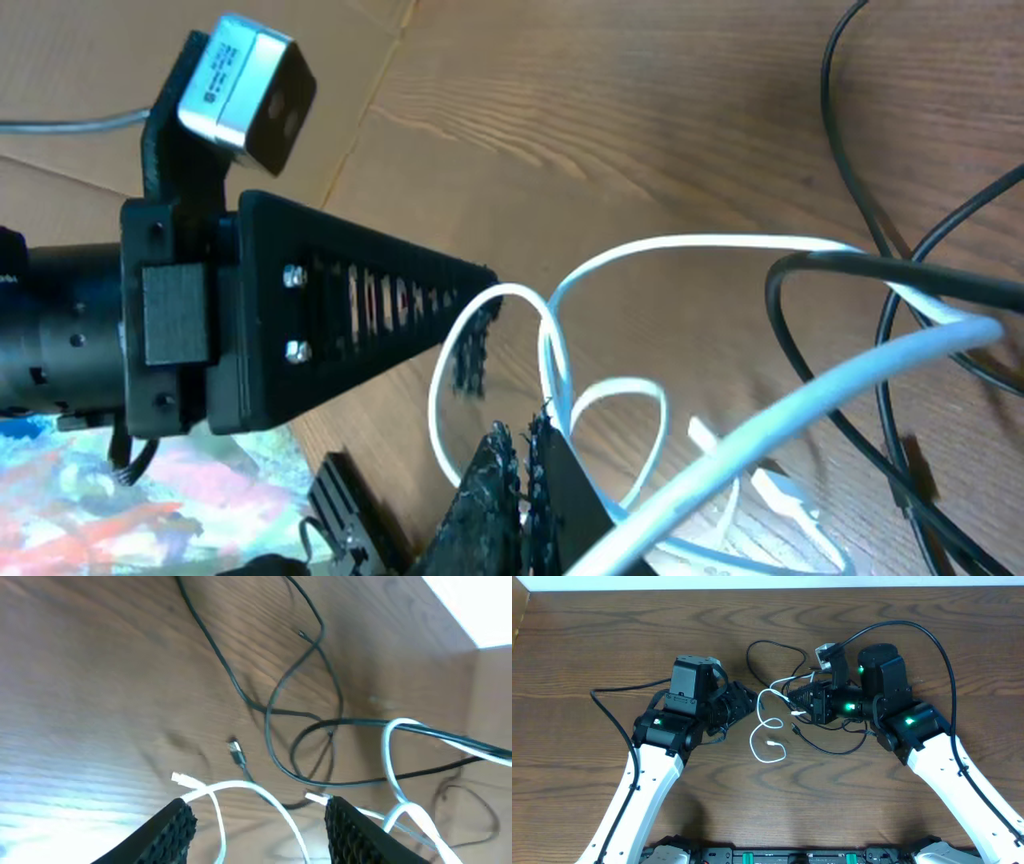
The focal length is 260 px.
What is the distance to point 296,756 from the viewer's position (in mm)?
377

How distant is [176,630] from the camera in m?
0.266

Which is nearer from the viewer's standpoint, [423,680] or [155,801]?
[155,801]

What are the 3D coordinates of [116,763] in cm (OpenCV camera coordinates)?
(-13.2, 4.1, 24.2)

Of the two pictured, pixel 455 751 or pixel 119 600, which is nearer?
pixel 119 600

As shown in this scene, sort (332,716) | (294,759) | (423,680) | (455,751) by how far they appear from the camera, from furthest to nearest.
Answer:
(455,751)
(423,680)
(332,716)
(294,759)

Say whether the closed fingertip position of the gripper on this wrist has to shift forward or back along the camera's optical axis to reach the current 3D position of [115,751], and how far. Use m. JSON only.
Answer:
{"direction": "forward", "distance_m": 0.146}

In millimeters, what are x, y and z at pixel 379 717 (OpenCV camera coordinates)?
(235, -6, 501)

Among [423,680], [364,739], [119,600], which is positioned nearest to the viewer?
[119,600]

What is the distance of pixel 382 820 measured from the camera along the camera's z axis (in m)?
0.534

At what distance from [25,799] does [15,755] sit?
0.118ft

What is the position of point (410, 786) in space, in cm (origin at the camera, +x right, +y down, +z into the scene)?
(35.5, 15.3, 60.0)

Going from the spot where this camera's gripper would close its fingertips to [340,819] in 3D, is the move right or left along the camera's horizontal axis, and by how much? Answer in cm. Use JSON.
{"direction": "right", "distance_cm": 2.6}

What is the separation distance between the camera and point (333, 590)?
40.0 centimetres

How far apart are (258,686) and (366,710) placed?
0.806 ft

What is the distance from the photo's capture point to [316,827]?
41.4 cm

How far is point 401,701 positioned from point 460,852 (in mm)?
545

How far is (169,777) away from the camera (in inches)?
10.71

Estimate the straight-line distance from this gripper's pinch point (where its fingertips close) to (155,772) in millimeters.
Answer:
199

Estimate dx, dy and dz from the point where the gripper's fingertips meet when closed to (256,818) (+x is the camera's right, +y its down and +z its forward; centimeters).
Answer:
(-0.3, 9.5, 24.8)

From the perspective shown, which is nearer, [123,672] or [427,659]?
[123,672]

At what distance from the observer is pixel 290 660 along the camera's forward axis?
0.359m

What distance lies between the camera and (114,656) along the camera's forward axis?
235mm

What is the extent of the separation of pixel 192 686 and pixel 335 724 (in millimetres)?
246

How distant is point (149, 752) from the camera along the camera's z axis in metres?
0.259

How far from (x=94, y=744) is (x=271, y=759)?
207 mm

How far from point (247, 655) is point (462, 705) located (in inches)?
30.27
